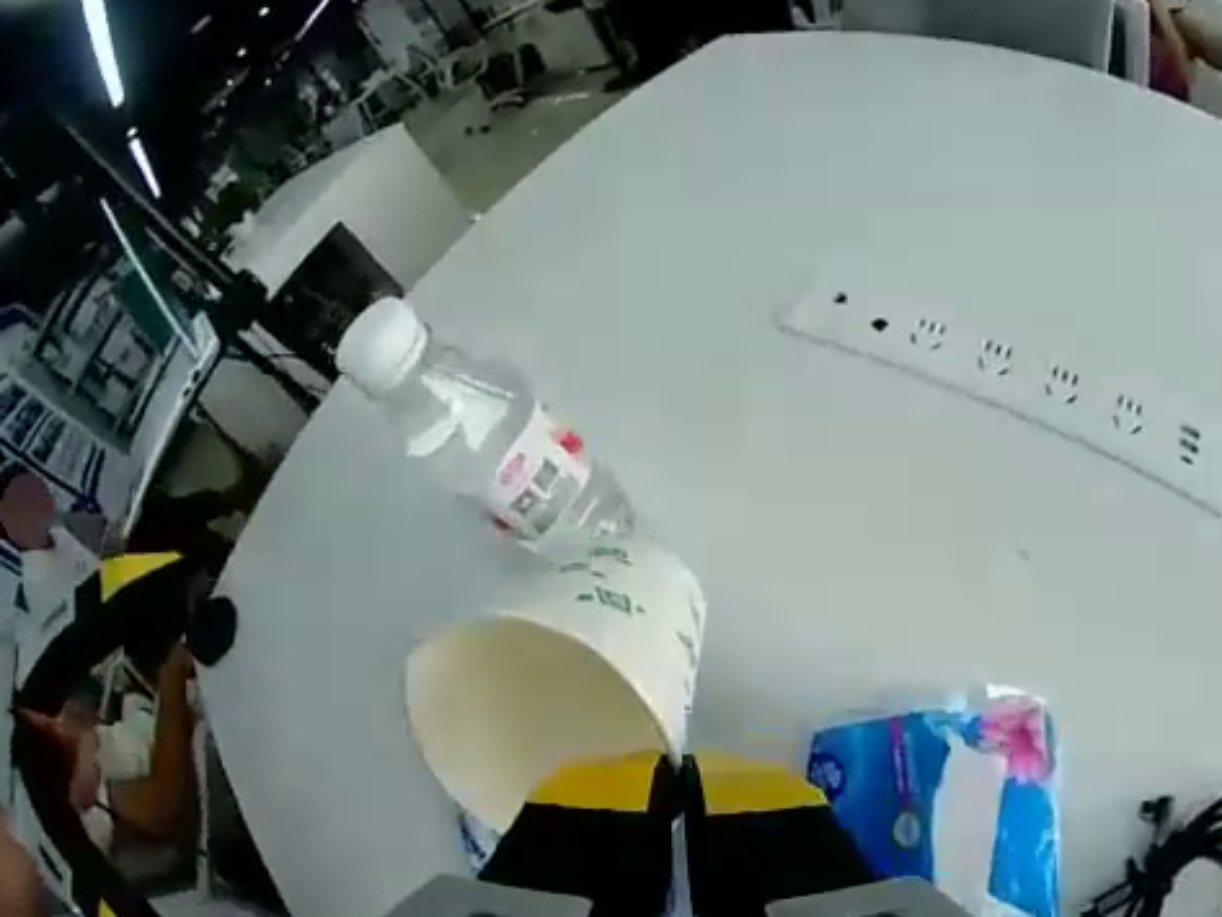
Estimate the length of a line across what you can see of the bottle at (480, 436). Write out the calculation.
True span ≈ 4.6 cm
Edges: (440, 477), (528, 389)
Span in the image = √((528 − 440)² + (477 − 389)²) = 124 px
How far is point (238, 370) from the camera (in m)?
1.30
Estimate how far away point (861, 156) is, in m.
0.39
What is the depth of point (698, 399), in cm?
32.9
